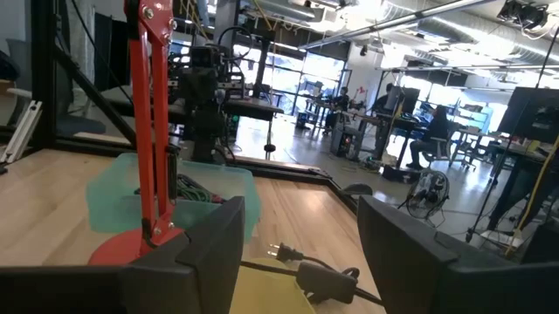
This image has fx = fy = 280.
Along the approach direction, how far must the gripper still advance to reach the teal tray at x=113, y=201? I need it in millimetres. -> About 245 millimetres along the axis.
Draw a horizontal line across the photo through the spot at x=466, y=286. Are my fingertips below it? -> No.
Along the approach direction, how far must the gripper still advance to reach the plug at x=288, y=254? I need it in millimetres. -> About 252 millimetres along the axis.
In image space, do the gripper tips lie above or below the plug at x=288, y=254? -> The gripper tips appear above the plug at x=288, y=254 in the frame.
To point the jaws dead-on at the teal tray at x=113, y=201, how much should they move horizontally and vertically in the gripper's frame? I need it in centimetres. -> Move 23.5 centimetres to the left and 13.6 centimetres down.
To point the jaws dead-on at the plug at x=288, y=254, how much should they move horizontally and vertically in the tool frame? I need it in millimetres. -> To center the plug at x=288, y=254 on the tool axis, the gripper moves 6 millimetres to the right and 229 millimetres down.
